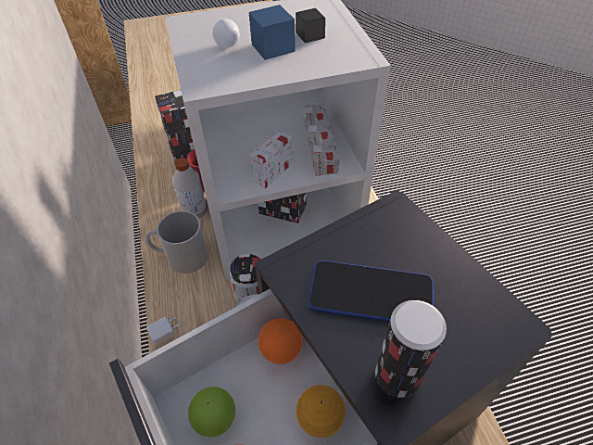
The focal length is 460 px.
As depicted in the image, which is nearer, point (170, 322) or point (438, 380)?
point (438, 380)

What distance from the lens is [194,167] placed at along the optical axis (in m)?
1.112

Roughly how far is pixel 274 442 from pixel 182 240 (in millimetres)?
557

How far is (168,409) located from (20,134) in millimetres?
778

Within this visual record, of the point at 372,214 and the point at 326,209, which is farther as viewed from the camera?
the point at 326,209

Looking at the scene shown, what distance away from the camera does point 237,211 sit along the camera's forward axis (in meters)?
1.119

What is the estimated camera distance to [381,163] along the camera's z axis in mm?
2498

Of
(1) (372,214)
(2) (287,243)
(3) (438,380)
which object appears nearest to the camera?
(3) (438,380)

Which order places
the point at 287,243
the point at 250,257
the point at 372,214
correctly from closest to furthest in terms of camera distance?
the point at 372,214 → the point at 250,257 → the point at 287,243

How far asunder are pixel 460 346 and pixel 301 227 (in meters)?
0.567

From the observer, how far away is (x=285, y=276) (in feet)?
2.094

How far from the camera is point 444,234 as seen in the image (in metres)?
0.682

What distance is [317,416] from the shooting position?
1.987ft

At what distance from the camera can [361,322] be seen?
0.592m

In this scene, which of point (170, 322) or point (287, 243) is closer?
point (170, 322)

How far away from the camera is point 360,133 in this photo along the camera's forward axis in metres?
0.852

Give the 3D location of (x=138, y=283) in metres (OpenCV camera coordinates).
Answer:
(-0.694, 0.266, 2.030)

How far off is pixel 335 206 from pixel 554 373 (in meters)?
1.239

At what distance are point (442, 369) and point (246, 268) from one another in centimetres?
45.4

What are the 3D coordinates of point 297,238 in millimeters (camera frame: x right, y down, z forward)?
(3, 37, 1064)

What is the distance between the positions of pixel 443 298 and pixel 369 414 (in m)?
0.186

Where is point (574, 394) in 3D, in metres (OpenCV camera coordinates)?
(1.022, 0.631, 1.698)

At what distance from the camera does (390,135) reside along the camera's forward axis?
2.645 m
